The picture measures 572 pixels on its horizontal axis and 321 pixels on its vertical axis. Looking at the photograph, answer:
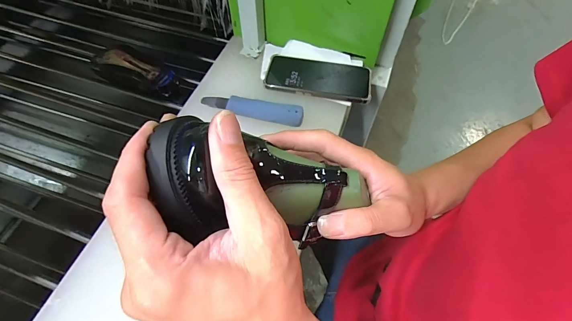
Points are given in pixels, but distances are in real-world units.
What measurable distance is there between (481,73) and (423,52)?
0.415 metres

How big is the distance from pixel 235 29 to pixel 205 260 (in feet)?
1.655

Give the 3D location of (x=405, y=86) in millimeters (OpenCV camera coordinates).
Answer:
(604, -377, 1607)

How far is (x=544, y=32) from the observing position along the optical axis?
79.44 inches

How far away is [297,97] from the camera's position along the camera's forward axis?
1.607ft

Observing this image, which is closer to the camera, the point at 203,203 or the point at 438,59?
the point at 203,203

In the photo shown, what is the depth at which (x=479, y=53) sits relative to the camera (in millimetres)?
1971

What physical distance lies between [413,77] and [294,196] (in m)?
1.585

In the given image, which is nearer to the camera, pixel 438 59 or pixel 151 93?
pixel 151 93

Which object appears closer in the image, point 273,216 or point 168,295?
point 168,295

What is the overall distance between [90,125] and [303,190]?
0.845m

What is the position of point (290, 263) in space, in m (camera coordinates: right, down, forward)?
(0.003, 0.056, 0.175)

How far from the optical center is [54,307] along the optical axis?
33.8 cm

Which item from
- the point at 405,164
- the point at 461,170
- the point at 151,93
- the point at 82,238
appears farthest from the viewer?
the point at 405,164

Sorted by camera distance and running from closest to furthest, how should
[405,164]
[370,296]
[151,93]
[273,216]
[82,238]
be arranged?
[273,216] < [370,296] < [82,238] < [151,93] < [405,164]

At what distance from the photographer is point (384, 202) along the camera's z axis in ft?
0.845

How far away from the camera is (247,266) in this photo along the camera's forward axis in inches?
6.50

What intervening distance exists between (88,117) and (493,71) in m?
2.176

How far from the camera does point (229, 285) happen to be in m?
0.157

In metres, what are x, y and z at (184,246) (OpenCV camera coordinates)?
(-0.051, 0.043, 0.159)

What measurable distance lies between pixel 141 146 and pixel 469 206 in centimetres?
27.4

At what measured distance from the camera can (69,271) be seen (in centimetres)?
35.8

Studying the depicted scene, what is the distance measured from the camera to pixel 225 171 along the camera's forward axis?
6.77 inches
